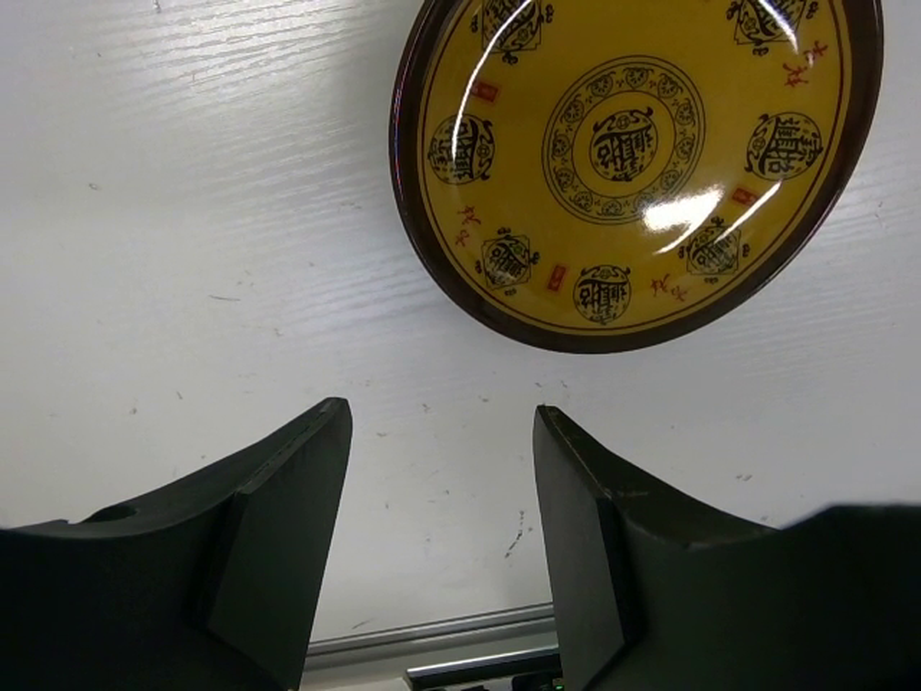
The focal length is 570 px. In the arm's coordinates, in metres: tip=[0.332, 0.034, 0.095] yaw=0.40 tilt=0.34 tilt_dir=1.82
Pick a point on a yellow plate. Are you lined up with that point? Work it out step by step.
Yellow plate: at (615, 164)
Where the gripper would land: (435, 282)
Gap right in the picture ≈ 0.062 m
Gap up in the picture ≈ 0.047 m
Picture right, in the arm's axes = (cos(yaw), sin(yaw)) = (cos(0.40), sin(0.40)) = (0.921, 0.389)
Picture up, in the arm's axes = (-sin(yaw), cos(yaw)) = (-0.389, 0.921)
Move = gap right × picture right + gap up × picture up = 0.062 × (0.921, 0.389) + 0.047 × (-0.389, 0.921) = (0.039, 0.067) m
Goal = tip + move = (0.332, 0.034) + (0.039, 0.067) = (0.371, 0.101) m
Distance to move = √(0.039² + 0.067²) = 0.078 m
Lined up (within 0.02 m)? 0.078 ≥ 0.02, so no
